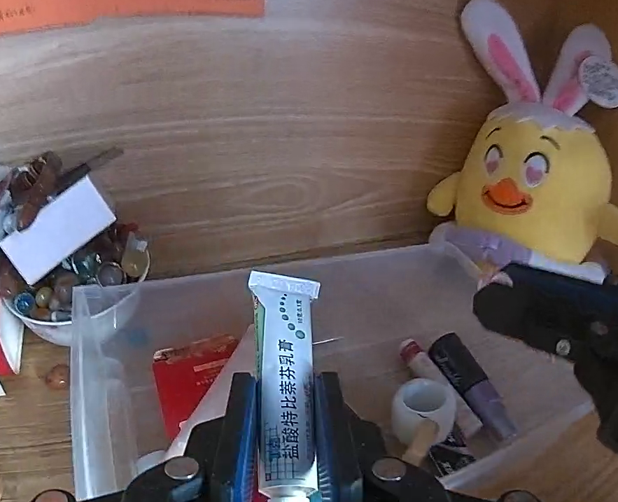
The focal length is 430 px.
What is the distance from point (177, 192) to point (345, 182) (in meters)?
0.151

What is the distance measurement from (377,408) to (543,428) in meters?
0.116

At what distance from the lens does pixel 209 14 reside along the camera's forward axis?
26.3cm

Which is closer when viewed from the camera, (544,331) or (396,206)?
(544,331)

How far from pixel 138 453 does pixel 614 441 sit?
0.746ft

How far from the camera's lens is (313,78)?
32.1 centimetres

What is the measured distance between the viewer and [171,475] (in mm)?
72

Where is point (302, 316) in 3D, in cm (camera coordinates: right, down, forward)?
(-0.2, 2.0, 13.5)

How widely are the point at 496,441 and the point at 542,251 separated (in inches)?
6.13

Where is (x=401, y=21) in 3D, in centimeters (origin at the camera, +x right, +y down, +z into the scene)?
(7.8, -19.2, 31.9)

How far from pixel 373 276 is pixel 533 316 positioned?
0.167m

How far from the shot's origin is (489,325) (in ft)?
0.466

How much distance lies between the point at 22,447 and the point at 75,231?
139 mm

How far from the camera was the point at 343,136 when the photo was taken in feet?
1.186

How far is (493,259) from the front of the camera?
319 mm

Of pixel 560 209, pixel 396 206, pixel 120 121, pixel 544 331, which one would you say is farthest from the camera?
pixel 396 206

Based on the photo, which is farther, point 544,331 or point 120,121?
point 120,121

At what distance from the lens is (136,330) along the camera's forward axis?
0.801ft

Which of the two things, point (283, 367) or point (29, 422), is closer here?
point (283, 367)

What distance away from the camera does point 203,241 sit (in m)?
0.358

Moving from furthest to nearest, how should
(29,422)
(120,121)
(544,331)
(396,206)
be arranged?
(396,206)
(120,121)
(29,422)
(544,331)

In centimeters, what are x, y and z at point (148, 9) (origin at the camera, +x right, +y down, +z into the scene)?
(-10.5, -16.4, 24.3)

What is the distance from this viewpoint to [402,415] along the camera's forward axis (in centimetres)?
23.0
